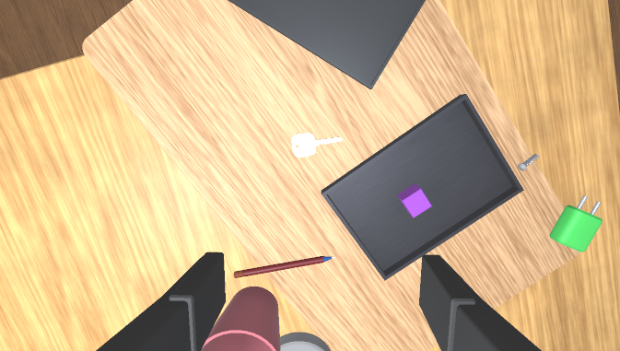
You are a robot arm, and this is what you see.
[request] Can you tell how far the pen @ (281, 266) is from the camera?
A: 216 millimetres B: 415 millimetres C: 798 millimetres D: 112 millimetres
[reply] B
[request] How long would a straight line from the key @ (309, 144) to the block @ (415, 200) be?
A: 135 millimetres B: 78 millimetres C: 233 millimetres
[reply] A
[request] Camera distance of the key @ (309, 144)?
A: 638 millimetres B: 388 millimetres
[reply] B
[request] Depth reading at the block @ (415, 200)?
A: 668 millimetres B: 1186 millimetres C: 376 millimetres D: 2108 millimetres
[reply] C
